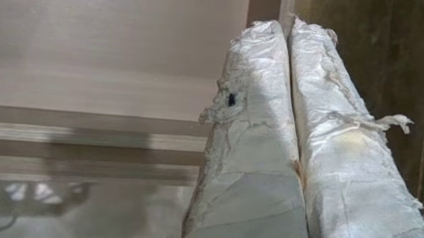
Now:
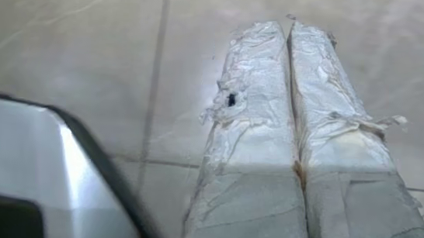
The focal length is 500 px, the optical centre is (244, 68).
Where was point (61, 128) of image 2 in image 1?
out of view
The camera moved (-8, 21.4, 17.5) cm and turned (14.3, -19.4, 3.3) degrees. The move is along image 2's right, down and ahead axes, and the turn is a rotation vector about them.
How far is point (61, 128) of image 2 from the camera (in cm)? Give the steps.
In image 1: out of view, so can't triangulate
Estimated depth ~ 46.8 cm
